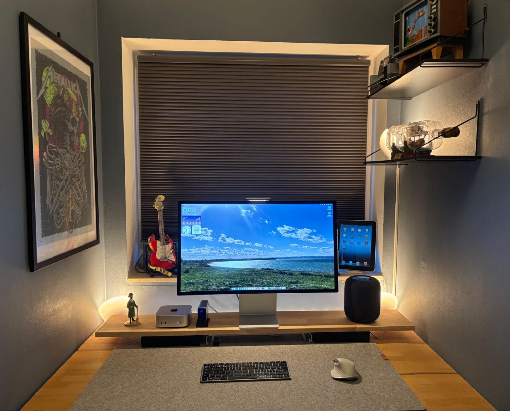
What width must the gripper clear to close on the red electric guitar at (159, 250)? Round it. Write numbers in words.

Eleven centimetres

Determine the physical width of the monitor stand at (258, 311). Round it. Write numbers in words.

Fifteen centimetres

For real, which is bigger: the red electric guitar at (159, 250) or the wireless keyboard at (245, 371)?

The red electric guitar

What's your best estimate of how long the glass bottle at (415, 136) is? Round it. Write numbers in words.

Twenty-eight centimetres

